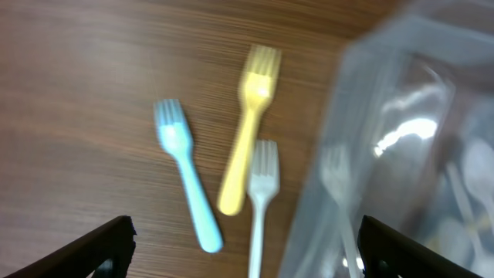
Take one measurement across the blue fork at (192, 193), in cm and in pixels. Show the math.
True size ≈ 15.5 cm
Edges: (162, 101), (212, 251)
Apparent size = √((212 - 162)² + (251 - 101)²) = 158 px
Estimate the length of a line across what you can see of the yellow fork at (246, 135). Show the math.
True size ≈ 16.1 cm
Edges: (229, 215), (266, 47)
Apparent size = √((266 - 229)² + (215 - 47)²) = 172 px
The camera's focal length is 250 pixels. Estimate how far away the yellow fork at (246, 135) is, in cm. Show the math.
Depth = focal length × true size / apparent size = 250 × 16.1 / 172 = 23.4 cm
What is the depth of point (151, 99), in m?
0.23
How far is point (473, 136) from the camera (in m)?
0.25
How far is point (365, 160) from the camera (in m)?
0.25
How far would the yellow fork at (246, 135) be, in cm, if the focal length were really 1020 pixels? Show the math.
Depth = focal length × true size / apparent size = 1020 × 16.1 / 172 = 95.5 cm
